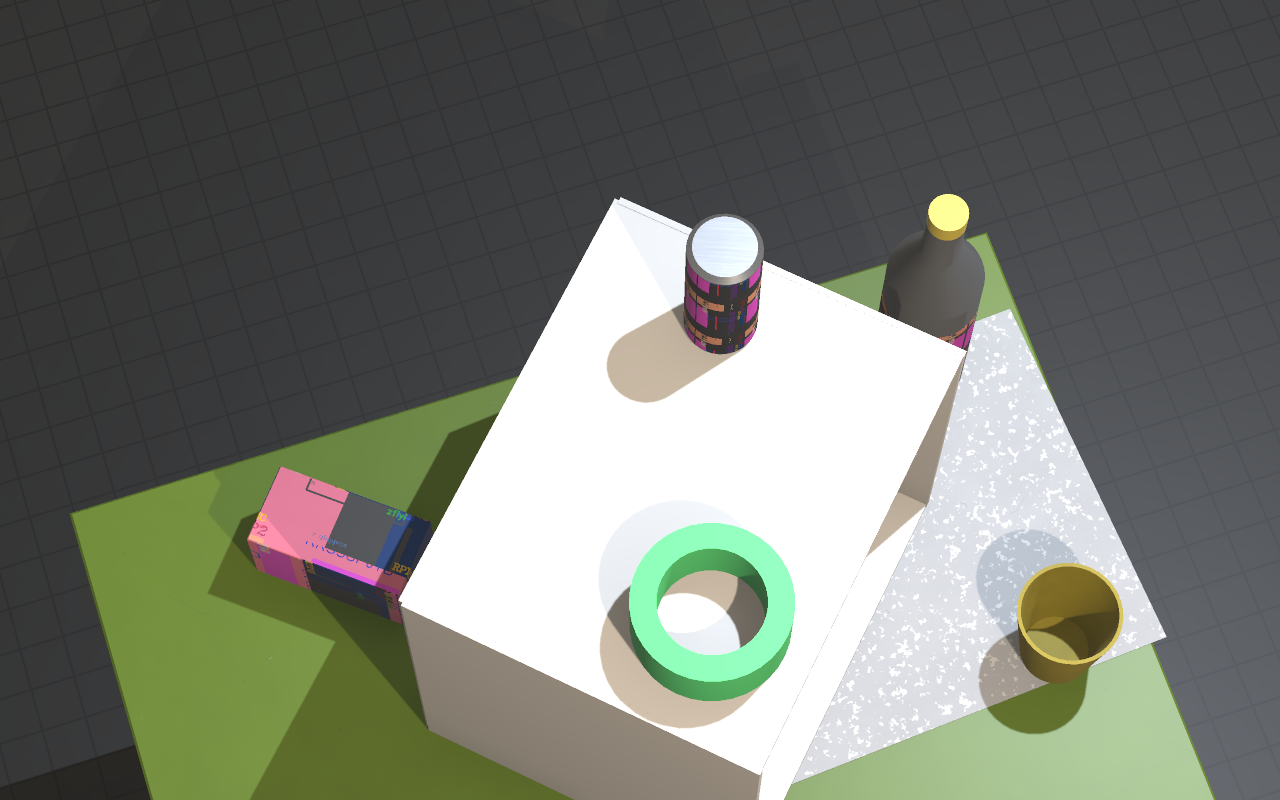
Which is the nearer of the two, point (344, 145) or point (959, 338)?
point (959, 338)

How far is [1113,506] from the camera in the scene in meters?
3.285

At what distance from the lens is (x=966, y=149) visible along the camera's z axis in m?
3.428

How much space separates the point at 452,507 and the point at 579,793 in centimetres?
33.5

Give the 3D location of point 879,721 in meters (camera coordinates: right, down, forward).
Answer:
(0.189, 0.253, 2.575)

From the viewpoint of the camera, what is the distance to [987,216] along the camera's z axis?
3.400 meters

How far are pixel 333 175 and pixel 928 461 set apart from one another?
106.4cm

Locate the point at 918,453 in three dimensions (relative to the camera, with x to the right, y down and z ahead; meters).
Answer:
(0.217, 0.042, 2.543)

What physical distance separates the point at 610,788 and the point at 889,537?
330 millimetres

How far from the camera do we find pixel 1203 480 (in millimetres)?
3295

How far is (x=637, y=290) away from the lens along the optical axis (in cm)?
235.5

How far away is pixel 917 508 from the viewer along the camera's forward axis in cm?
263.3

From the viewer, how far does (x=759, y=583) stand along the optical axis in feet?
7.361

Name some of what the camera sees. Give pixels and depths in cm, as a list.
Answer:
- cup (1067, 621): 260.1 cm
- box (338, 543): 254.7 cm

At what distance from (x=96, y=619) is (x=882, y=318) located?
3.862ft

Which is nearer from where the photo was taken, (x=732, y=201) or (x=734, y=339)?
(x=734, y=339)

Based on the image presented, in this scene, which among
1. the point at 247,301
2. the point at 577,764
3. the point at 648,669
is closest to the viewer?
the point at 648,669

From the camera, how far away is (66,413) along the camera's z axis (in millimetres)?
3321
